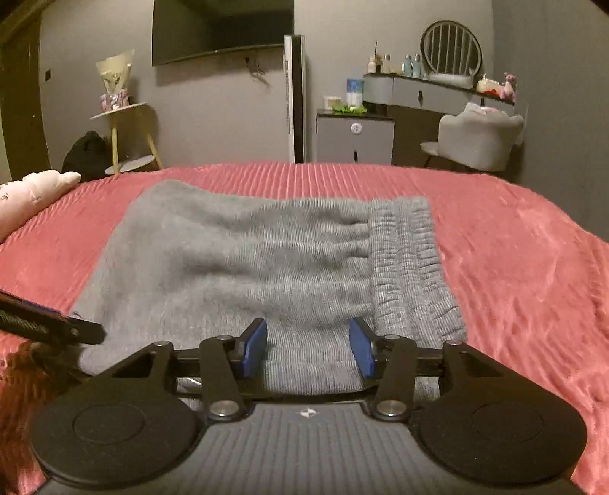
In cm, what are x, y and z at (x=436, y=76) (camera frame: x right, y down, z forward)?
(73.7, -104.1, 126.2)

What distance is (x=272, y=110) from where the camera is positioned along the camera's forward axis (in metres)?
1.746

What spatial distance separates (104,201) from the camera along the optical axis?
19.76 inches

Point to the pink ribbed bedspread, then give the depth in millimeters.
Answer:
(514, 259), 310 millimeters

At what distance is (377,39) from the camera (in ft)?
4.448

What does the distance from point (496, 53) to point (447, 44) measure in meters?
0.392

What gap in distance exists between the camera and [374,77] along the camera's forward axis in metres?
1.296

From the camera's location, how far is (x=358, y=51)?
4.653 feet

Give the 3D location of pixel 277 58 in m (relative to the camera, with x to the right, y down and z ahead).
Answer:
(-0.202, -1.322, 1.535)

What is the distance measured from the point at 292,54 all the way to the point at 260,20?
42.2 centimetres

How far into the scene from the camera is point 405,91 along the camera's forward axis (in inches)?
48.88

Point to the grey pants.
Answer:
(243, 266)

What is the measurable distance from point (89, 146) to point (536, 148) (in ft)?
9.364

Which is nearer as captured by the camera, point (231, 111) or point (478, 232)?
point (478, 232)

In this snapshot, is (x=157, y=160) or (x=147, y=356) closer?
(x=147, y=356)

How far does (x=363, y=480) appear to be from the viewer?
0.039m

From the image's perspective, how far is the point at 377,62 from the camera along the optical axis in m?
1.408

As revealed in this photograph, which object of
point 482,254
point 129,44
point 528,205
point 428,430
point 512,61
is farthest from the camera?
point 129,44

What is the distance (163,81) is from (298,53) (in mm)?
1045
